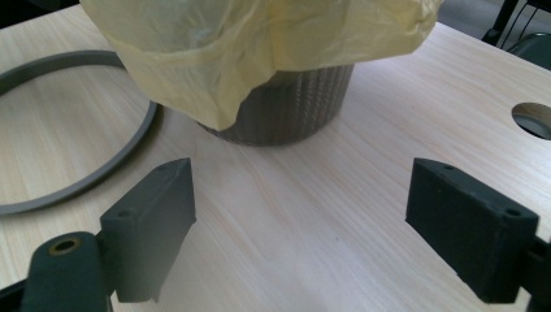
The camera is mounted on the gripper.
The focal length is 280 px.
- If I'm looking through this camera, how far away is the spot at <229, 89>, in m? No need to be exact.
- ~0.14 m
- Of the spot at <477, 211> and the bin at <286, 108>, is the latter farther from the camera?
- yes
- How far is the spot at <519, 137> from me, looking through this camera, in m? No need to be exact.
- ~0.26 m
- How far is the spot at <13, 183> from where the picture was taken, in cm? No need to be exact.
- ~24 cm
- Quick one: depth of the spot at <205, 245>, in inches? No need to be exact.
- ~8 in
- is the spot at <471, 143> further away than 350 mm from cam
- no
